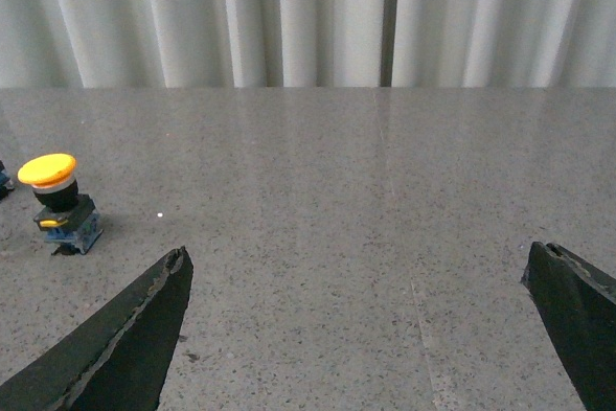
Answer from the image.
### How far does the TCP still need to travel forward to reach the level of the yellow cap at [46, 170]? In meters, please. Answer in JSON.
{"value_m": 0.180}

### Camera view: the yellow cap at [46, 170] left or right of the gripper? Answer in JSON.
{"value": "left"}

